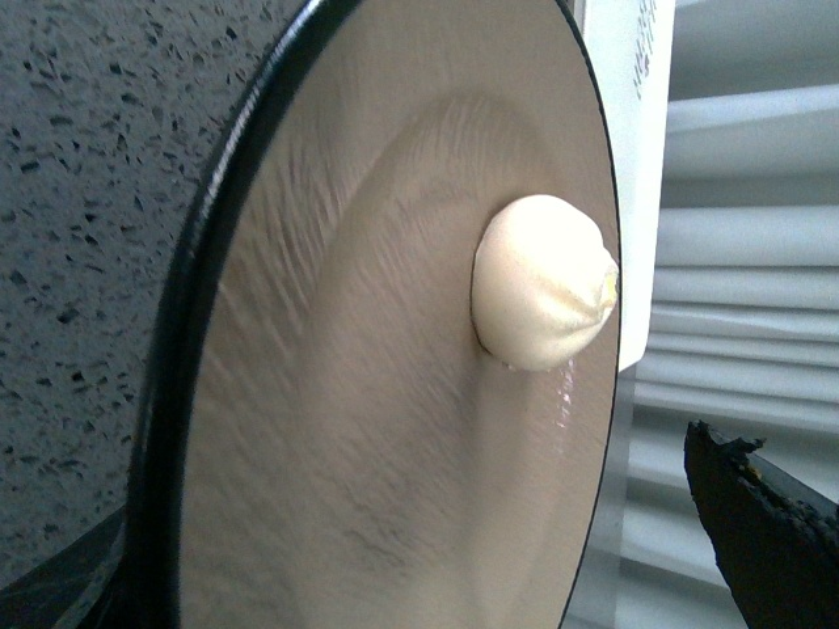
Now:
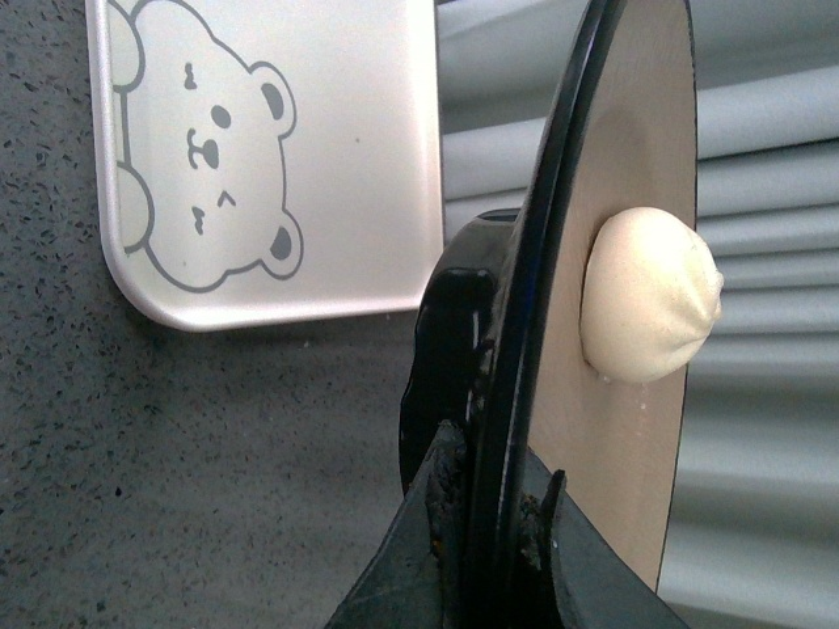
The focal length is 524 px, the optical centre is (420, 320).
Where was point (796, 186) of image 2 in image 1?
out of view
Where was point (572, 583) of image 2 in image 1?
on the gripper
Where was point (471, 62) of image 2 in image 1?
[693, 154]
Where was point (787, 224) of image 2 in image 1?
out of view
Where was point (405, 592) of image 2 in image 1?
on the gripper
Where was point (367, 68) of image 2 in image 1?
[630, 177]
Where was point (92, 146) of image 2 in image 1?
hidden
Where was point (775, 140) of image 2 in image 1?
out of view
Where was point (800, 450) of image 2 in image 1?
out of view
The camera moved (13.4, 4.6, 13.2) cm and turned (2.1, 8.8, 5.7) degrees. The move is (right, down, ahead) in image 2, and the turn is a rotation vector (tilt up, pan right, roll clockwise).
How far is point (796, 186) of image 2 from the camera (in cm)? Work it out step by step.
In image 1: out of view, so can't triangulate
Depth: about 34.2 cm
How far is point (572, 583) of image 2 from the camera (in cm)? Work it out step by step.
In image 1: it moves with the camera, so can't triangulate
Depth: about 6.1 cm
